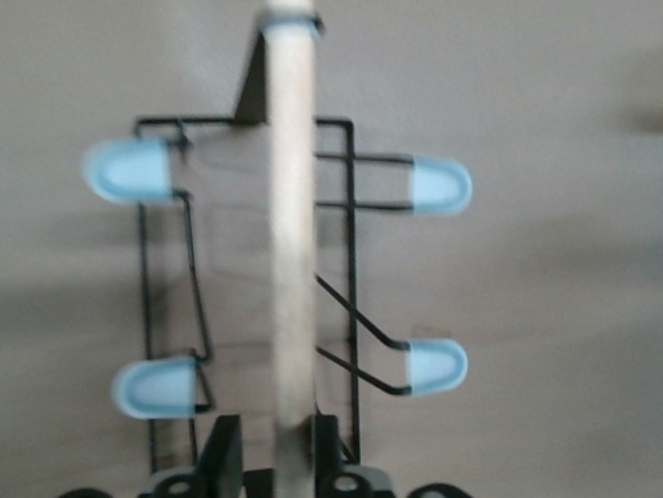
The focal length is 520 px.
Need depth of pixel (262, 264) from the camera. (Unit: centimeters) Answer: 32.9
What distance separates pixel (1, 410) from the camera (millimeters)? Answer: 300
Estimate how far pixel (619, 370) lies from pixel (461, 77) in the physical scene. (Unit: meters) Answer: 0.248
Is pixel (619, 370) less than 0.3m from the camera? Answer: no
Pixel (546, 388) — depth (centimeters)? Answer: 38.2
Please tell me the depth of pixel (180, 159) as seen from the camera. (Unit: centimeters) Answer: 31.3
